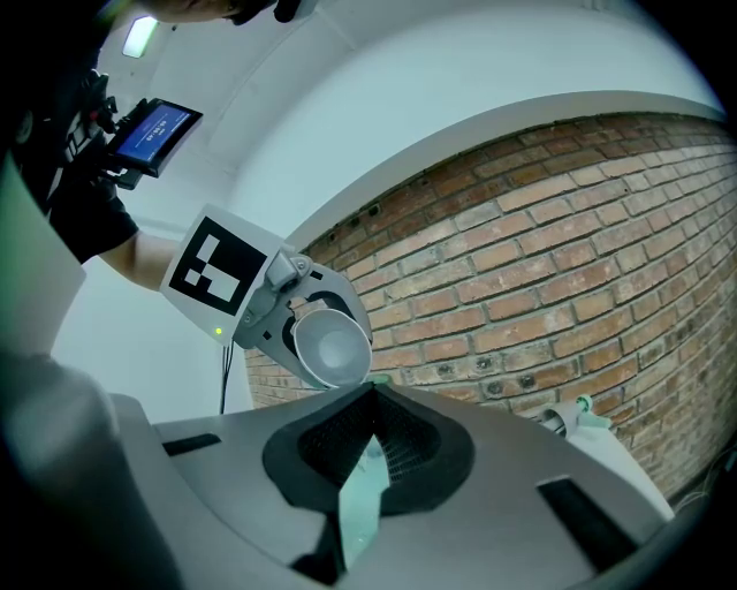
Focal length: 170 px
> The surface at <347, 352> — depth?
It's about 16.6 cm away.
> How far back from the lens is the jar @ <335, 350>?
Depth: 16.8 cm.
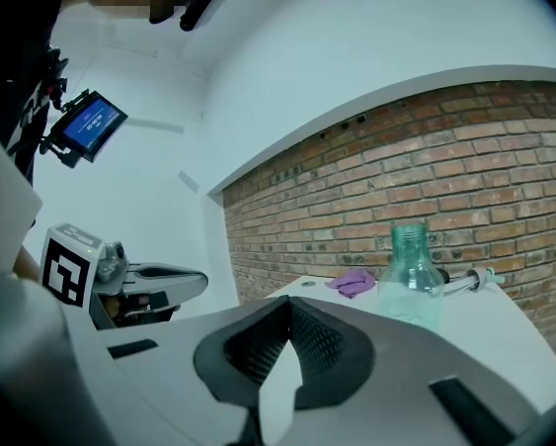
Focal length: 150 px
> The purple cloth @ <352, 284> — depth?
It's about 49.0 cm away.
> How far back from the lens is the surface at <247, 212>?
Depth: 109.0 cm.
